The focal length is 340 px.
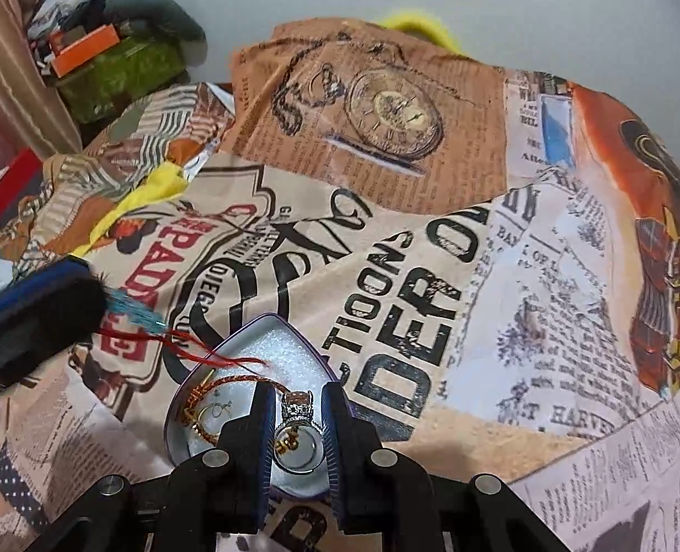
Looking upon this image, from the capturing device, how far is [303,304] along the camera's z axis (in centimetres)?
21.1

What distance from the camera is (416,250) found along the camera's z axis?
224mm

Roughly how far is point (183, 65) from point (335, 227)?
1545mm

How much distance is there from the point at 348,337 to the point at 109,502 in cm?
16.2

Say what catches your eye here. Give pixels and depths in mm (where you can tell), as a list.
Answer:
- silver ring [299,433]
- purple heart-shaped tin [298,353]: 180 mm
- red cord [193,353]
- newspaper-print spread [497,276]: 222 mm
- red-gold bracelet [221,386]
- green box [116,72]: 952 mm

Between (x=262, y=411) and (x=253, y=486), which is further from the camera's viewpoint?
(x=262, y=411)

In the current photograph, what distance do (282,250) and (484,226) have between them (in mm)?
156

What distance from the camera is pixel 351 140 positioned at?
0.367 m

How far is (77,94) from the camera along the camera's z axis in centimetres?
99.5

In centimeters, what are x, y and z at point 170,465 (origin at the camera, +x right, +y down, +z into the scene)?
(-9.9, 11.3, 16.2)

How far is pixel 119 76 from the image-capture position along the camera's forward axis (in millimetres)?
973

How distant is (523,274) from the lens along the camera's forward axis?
0.223m

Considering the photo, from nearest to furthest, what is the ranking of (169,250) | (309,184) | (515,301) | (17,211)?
(515,301), (169,250), (309,184), (17,211)

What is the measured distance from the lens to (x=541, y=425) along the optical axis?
14.6 cm

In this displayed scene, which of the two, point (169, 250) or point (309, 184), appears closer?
point (169, 250)

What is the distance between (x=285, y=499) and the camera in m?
0.155

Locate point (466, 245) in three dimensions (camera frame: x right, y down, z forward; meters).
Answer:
(0.090, -0.023, 0.229)

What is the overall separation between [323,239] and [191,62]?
155.4 cm
